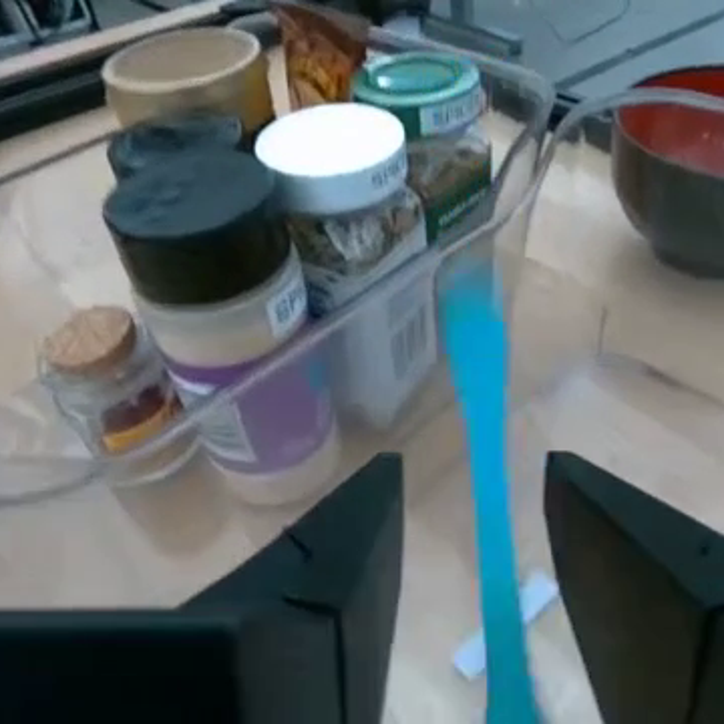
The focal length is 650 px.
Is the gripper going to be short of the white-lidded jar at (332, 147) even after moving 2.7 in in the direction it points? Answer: yep
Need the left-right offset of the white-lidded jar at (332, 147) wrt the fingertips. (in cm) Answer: About 3.2 cm left.
